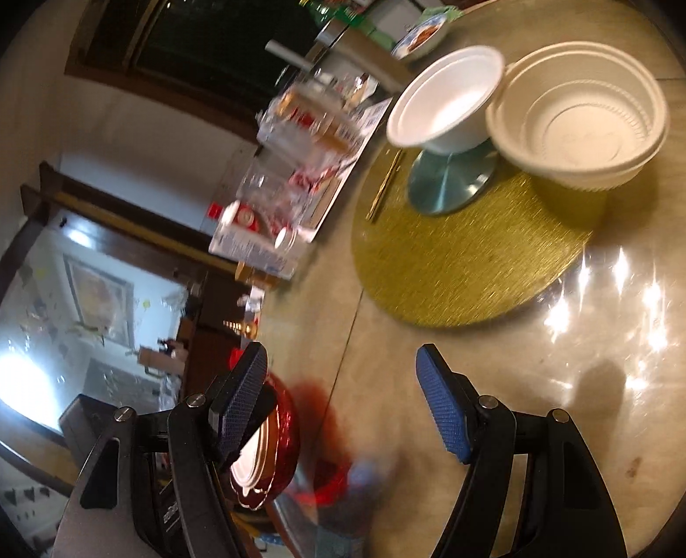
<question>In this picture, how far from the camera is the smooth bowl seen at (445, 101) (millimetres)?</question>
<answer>Roughly 247 millimetres from the viewpoint.</answer>
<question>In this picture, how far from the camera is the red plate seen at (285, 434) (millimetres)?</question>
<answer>Roughly 243 millimetres from the viewpoint.</answer>
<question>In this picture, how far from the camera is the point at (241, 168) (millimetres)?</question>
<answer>Roughly 1537 millimetres from the viewpoint.</answer>
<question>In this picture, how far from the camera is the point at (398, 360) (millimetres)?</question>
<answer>Roughly 251 millimetres from the viewpoint.</answer>
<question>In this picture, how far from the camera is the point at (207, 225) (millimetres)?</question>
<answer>Roughly 1812 millimetres from the viewpoint.</answer>
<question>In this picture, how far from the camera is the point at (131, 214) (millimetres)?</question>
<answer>Roughly 1336 millimetres from the viewpoint.</answer>
